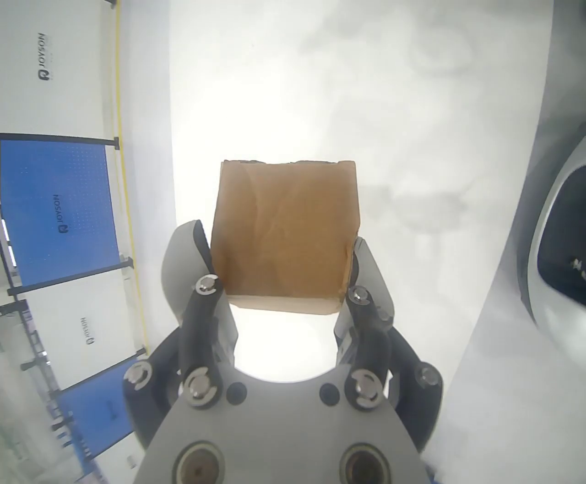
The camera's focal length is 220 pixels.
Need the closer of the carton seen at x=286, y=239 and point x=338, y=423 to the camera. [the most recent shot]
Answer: Point x=338, y=423 is closer to the camera.
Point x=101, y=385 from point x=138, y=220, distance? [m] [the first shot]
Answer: It's about 2.62 m.
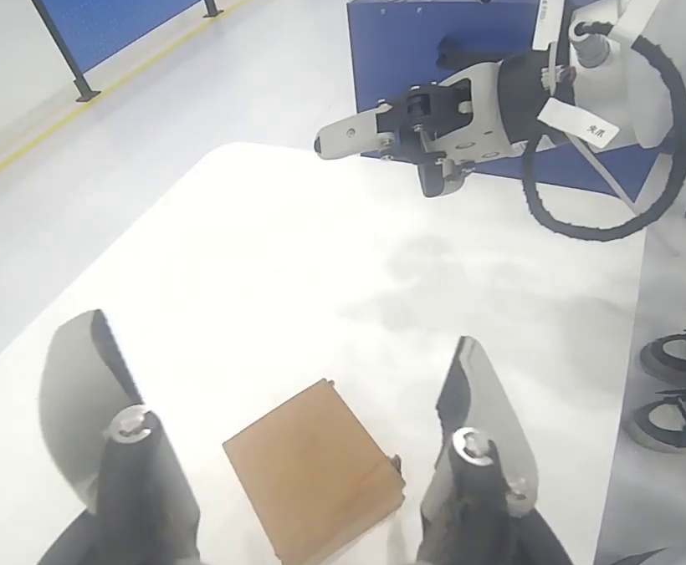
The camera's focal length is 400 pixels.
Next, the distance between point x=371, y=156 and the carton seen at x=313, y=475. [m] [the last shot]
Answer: Roughly 0.47 m in a straight line.
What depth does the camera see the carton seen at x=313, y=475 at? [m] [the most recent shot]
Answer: About 0.21 m from the camera.
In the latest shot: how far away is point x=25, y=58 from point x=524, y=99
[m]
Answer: 3.20 m or so.
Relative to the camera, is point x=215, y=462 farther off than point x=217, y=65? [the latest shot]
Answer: no
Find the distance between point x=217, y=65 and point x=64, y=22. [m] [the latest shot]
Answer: Just about 0.98 m.
